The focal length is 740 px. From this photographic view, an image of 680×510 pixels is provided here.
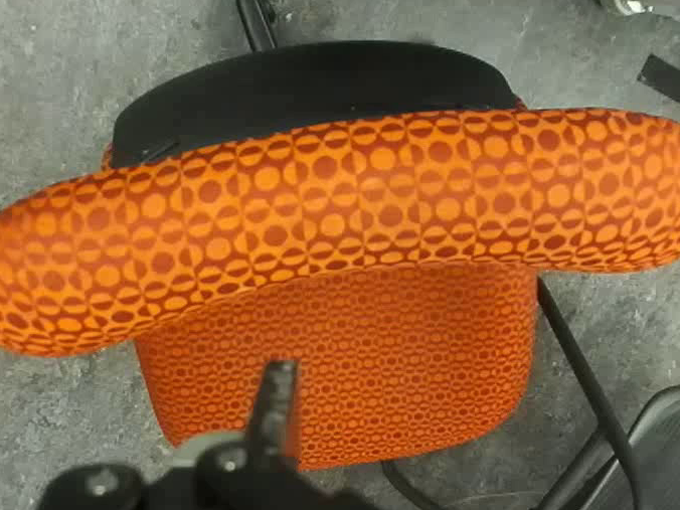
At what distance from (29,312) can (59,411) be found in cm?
115.7

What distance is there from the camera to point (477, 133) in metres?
0.381

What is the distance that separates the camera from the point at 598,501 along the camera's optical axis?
132.5 cm

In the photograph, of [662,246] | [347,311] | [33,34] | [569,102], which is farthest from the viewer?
[569,102]

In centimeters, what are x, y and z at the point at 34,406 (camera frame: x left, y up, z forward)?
(60.0, -30.0, 145.0)

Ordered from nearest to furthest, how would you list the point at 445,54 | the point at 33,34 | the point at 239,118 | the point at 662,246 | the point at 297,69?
the point at 662,246 < the point at 239,118 < the point at 297,69 < the point at 445,54 < the point at 33,34

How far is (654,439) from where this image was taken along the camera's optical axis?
3.898 ft

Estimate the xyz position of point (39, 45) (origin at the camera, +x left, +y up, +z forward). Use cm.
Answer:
(47.9, 33.3, 120.3)

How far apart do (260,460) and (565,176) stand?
1.006 ft

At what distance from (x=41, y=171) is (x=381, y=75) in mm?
797

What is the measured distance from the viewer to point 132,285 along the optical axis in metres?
0.392

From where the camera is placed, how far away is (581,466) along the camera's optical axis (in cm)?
143.1

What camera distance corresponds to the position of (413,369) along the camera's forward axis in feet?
2.738

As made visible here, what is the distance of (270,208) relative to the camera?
1.226 ft

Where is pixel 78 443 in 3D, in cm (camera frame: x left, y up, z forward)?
(52.9, -38.2, 149.1)

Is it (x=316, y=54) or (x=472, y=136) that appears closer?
(x=472, y=136)

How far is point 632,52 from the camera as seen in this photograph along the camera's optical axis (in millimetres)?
1282

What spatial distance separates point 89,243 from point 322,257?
0.400ft

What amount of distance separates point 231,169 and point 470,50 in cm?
96.7

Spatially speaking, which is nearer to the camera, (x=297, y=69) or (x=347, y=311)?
(x=297, y=69)

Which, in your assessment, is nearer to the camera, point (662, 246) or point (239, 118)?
point (662, 246)

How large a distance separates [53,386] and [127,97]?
1.938 ft

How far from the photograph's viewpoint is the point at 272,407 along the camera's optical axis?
0.430 feet
